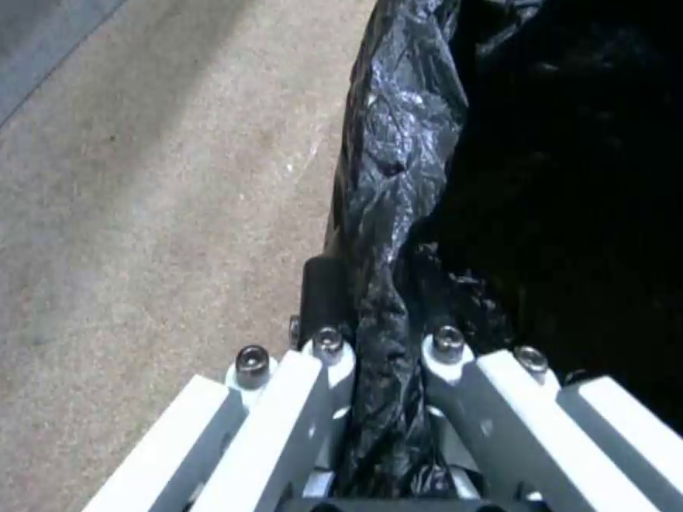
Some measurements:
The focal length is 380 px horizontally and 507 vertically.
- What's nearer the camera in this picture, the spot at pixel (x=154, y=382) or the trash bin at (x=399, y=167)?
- Going with the trash bin at (x=399, y=167).
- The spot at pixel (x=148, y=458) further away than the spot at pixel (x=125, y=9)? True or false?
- false
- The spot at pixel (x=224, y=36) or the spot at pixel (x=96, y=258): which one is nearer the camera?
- The closer one is the spot at pixel (x=96, y=258).
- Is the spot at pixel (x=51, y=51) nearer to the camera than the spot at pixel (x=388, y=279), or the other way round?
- Looks like the spot at pixel (x=388, y=279).
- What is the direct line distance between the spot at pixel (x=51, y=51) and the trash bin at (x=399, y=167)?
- The distance is about 442 mm.
